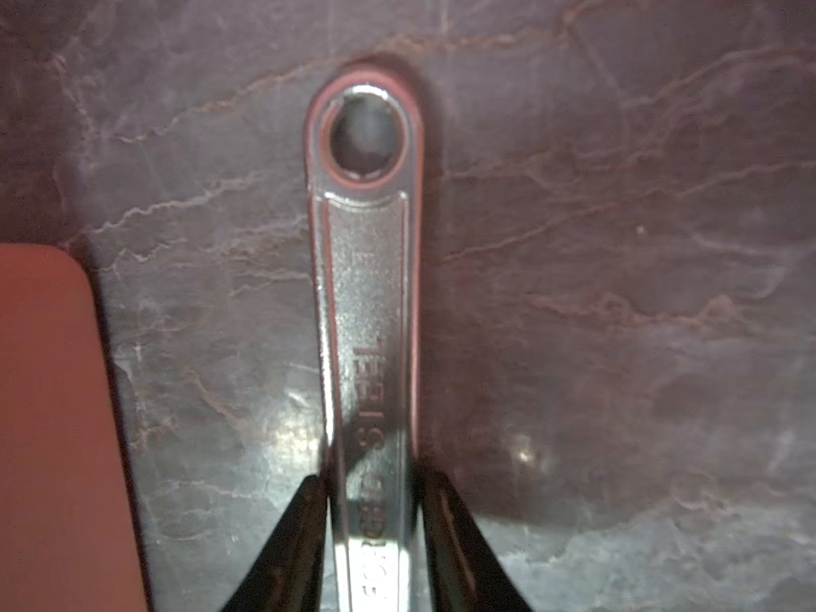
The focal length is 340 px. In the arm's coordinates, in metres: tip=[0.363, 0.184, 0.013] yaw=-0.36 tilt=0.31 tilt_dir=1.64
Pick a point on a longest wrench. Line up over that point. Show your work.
Longest wrench: pixel (363, 175)
Going straight down, the gripper lands at: (371, 497)
Error right in the picture: about -0.002 m
Error up in the picture: about 0.079 m
Picture right, in the arm's axes = (cos(yaw), sin(yaw)) = (cos(-0.36), sin(-0.36)) = (0.936, -0.352)
Picture up, in the arm's axes = (-sin(yaw), cos(yaw)) = (0.352, 0.936)
Move = error right * picture right + error up * picture up = -0.002 * (0.936, -0.352) + 0.079 * (0.352, 0.936) = (0.026, 0.075) m
Target = tip + move = (0.363, 0.184) + (0.026, 0.075) = (0.389, 0.259) m
Length of the move = sqrt(0.026^2 + 0.075^2) = 0.079 m
Already lined up (within 0.02 m)? 0.079 >= 0.02, so no
